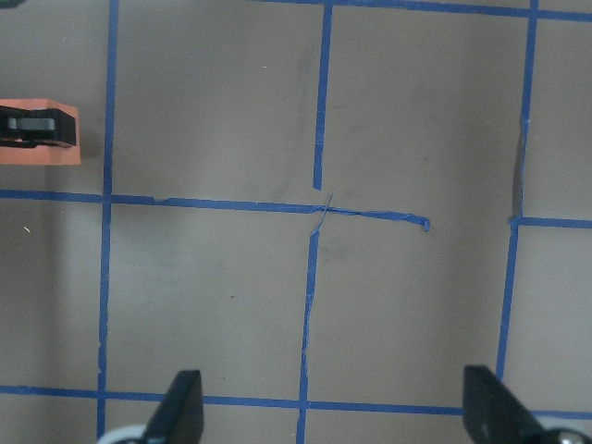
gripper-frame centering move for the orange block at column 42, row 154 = left by 9.6 in; up by 3.8 in
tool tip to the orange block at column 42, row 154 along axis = 9.1 in
